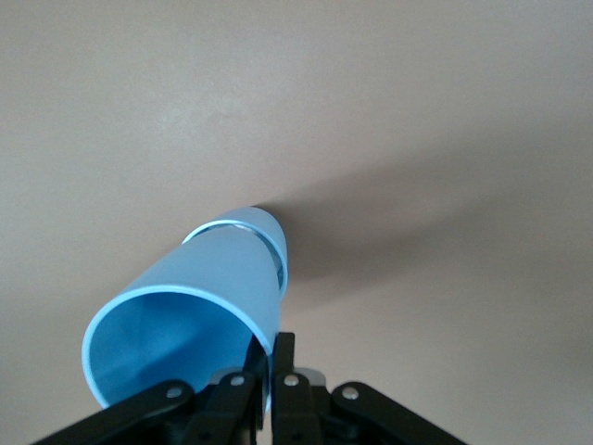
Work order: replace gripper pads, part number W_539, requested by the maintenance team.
From where the camera is, is point (230, 289) the more distant one compared to the light-blue cup located at (185, 315)?
Nope.
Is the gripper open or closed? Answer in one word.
Closed
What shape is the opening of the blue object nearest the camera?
The opening is round.
Roughly how far is the light-blue cup located at (185, 315) from point (425, 160) in the actual scene? Roughly is fine. Say it as you would aloud.
Two hundred forty-five millimetres.
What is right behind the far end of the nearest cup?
another light blue cup
As seen in the photo, which lies farther from the camera: point (425, 160) or point (373, 361)?
Point (373, 361).
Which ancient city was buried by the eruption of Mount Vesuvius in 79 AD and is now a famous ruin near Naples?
Pompeii
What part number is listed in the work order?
W_539
Please report the distance between the lens and point (134, 242). Roughly is fine. Say it as you would aloud.
Three hundred fifty-six millimetres.
